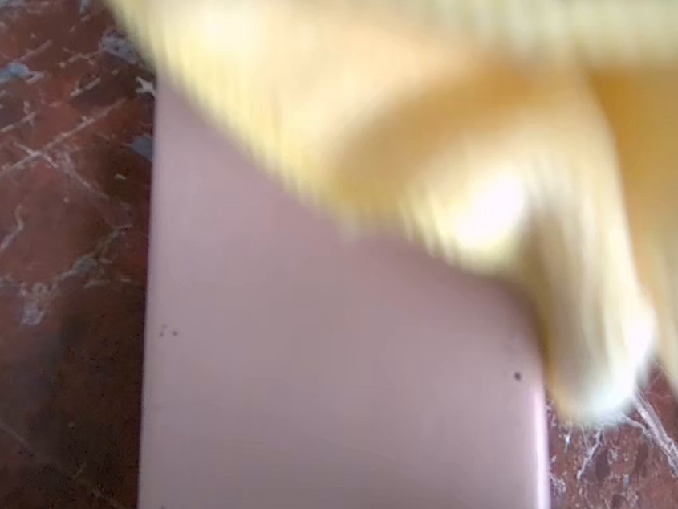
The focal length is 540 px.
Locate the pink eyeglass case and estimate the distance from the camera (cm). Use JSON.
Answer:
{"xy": [341, 477], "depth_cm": 8.7}

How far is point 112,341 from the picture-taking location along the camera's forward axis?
11.3 cm

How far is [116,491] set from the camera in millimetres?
112

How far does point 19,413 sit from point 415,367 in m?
0.075

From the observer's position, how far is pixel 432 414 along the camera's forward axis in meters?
0.087

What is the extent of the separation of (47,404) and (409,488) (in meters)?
0.071

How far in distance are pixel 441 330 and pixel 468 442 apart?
1.7cm

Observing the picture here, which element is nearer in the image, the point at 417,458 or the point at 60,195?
the point at 417,458

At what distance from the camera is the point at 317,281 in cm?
9.1

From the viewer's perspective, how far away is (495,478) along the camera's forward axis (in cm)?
8.5

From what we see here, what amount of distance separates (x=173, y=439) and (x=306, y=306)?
0.100 feet

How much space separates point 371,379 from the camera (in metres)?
0.088

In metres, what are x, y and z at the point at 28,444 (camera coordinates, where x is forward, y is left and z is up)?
(0.104, 0.059, -0.034)

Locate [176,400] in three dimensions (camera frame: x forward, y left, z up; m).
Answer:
(0.092, 0.027, -0.023)

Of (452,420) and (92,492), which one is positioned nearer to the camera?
(452,420)

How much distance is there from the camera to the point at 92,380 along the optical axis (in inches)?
4.35

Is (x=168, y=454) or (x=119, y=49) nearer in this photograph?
(x=168, y=454)

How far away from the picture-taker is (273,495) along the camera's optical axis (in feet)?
0.288
